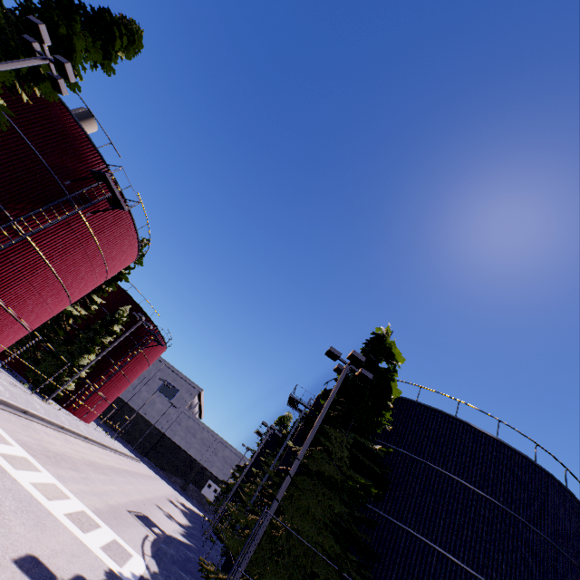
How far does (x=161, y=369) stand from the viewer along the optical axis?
64.8 meters

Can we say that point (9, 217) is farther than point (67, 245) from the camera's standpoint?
No

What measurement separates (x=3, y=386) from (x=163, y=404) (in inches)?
1910

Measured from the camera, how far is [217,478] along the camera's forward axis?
59531 millimetres

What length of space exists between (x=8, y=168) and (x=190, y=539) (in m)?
24.0

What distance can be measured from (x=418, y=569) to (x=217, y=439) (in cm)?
5502

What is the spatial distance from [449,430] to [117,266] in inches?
1024

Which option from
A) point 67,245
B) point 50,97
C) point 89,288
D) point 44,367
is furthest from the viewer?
point 44,367

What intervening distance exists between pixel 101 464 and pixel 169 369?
48.4 meters

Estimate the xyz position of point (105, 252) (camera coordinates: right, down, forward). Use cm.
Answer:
(-1343, -274, 2112)

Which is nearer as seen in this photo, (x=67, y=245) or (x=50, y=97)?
(x=50, y=97)

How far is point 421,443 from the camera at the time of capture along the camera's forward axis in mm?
15414

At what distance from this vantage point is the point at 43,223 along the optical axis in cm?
1680

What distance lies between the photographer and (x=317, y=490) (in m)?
11.6

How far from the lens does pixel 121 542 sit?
9711 mm

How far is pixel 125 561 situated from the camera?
28.2ft

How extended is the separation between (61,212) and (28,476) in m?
14.6

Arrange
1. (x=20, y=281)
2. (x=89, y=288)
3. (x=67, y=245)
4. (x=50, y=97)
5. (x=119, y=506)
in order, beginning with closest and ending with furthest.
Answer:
(x=119, y=506) → (x=50, y=97) → (x=20, y=281) → (x=67, y=245) → (x=89, y=288)

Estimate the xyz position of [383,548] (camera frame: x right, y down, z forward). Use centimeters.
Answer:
(409, 1127, 1263)

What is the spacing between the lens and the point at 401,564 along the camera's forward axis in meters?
12.2

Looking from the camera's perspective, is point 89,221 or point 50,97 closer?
point 50,97

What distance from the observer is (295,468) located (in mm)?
11164

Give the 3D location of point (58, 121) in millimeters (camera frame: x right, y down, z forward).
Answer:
(-13361, -9701, 16734)
